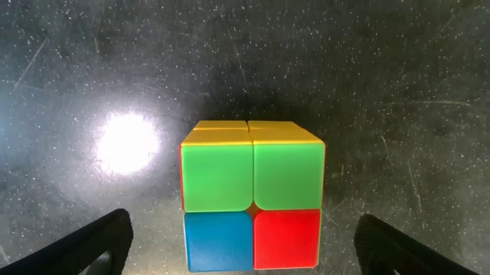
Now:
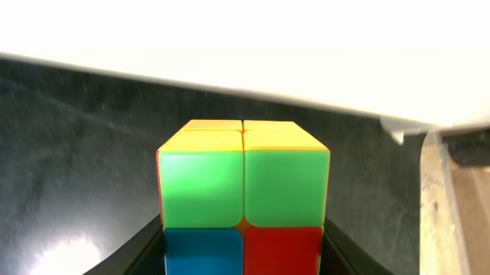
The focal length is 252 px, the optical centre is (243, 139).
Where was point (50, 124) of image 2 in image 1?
out of view
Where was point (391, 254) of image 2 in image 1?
out of view
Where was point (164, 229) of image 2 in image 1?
on the gripper
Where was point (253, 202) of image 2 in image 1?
moved
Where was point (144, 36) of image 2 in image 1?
out of view
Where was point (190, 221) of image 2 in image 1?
moved
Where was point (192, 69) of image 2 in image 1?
out of view
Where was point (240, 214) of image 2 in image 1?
moved
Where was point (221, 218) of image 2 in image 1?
moved
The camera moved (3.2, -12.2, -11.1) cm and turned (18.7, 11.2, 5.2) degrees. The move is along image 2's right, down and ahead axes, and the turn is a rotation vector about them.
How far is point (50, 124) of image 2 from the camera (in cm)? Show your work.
Same point in image 1: out of view, so can't triangulate
Depth by eye ≈ 22.7 cm
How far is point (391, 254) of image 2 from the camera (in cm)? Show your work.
Same point in image 1: out of view, so can't triangulate
Depth by eye ≈ 30.4 cm
